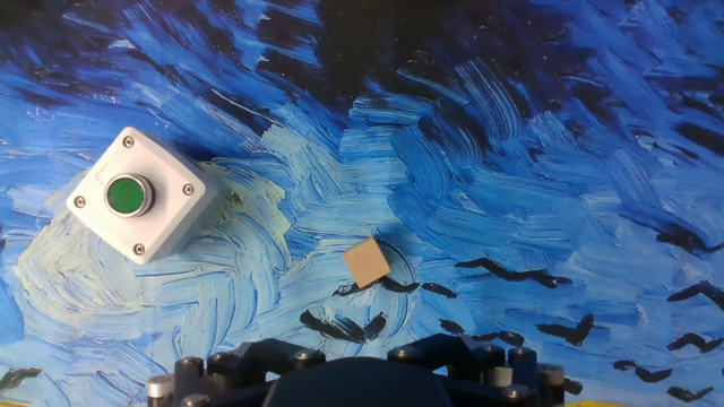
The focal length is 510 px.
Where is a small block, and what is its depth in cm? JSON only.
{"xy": [365, 260], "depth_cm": 39.3}
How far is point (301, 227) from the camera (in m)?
0.42
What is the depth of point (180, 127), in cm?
41.8
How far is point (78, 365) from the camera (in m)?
0.42
